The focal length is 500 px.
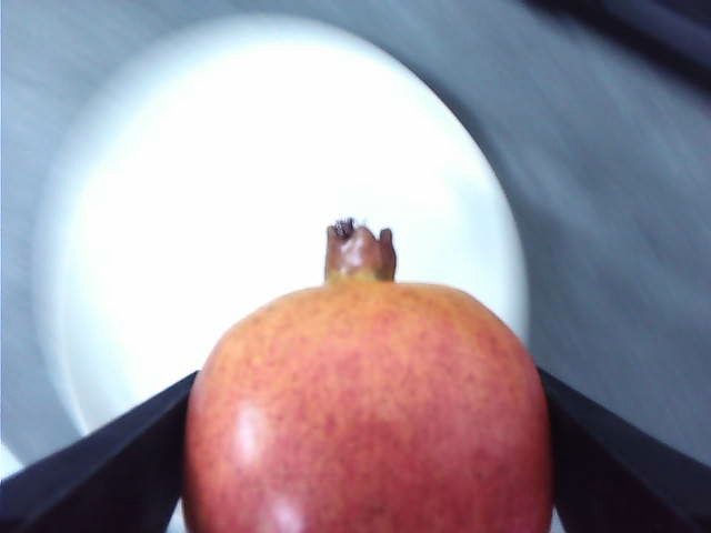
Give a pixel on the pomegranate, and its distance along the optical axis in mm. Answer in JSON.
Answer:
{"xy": [367, 405], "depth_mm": 83}

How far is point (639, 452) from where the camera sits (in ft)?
0.278

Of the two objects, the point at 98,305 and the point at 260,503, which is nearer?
the point at 260,503

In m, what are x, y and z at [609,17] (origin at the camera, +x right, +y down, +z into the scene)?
(0.094, -0.095, 0.193)

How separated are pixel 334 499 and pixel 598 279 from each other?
15.7 centimetres

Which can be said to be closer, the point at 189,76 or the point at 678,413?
the point at 678,413

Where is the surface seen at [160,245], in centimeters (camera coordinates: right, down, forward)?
(-9.6, -0.9, 23.7)

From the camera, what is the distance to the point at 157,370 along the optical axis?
0.759 ft

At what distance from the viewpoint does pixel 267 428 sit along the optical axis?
0.274ft

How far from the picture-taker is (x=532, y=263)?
0.204 m

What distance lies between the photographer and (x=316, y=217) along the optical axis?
223mm

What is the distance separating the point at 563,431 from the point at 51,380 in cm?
24.1

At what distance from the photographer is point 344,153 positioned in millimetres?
220

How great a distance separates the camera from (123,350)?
9.24 inches

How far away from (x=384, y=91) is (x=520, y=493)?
0.531 ft

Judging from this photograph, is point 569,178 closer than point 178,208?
Yes

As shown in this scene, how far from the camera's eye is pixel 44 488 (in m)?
0.074

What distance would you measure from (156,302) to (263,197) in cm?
7.1
